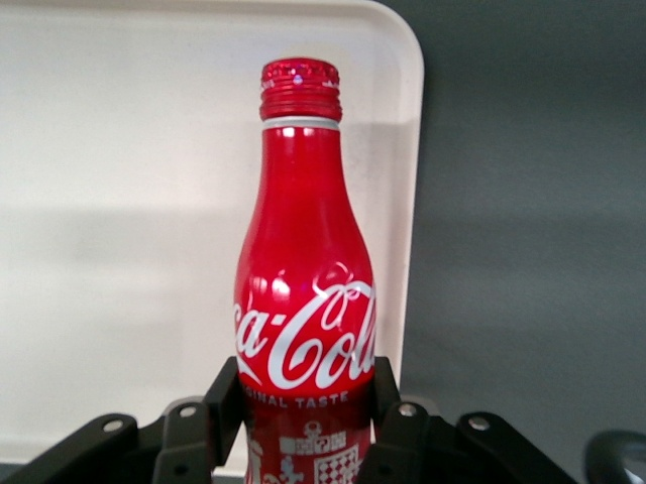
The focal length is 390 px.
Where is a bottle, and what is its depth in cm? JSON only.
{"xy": [304, 308], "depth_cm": 11.8}
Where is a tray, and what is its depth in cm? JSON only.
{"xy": [131, 126], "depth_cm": 21.9}
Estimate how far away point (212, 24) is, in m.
0.210
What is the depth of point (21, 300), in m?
0.235
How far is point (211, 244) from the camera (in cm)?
22.6
